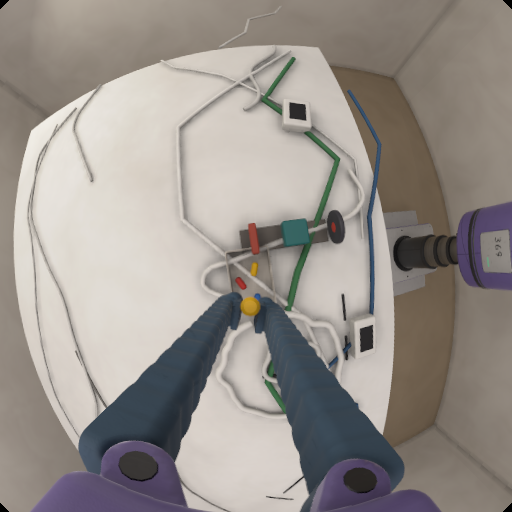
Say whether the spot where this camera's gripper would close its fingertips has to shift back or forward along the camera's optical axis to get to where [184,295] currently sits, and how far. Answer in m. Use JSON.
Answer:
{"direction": "forward", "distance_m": 0.157}

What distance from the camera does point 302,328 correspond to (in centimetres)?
45.4

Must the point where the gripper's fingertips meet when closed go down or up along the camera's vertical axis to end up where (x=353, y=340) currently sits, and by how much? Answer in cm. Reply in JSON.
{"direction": "down", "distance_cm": 11.6}

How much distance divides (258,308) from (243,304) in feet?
0.060

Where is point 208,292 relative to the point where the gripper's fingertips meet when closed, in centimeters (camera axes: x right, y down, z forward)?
(-8.9, -0.2, 14.5)

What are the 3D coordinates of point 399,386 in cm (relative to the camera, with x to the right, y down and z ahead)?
(112.7, 102.5, 119.7)

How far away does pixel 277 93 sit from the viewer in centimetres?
47.0

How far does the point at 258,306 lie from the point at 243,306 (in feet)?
0.058

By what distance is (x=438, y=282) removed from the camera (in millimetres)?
1227

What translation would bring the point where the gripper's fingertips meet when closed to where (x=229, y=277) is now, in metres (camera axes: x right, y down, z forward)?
(-0.043, -0.035, 0.139)

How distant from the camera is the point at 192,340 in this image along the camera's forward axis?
12.1cm

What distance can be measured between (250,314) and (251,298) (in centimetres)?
1.9

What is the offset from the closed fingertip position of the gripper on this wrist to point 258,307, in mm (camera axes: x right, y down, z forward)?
(14, -18, -47)

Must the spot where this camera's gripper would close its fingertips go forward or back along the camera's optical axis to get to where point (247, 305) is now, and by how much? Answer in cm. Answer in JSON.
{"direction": "back", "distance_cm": 4.9}

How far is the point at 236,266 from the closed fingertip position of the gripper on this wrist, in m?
0.165

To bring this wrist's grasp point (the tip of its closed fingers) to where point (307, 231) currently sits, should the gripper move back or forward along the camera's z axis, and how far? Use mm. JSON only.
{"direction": "forward", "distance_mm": 113}

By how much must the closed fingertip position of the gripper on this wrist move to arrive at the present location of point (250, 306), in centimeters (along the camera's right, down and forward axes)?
(0.4, -2.0, -4.9)

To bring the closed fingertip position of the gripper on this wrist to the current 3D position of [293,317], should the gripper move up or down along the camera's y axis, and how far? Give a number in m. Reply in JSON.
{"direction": "down", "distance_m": 0.053}

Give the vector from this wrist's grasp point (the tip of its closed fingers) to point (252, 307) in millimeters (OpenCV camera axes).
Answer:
(7, -19, -49)

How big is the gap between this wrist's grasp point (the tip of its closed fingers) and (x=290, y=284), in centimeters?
18.5
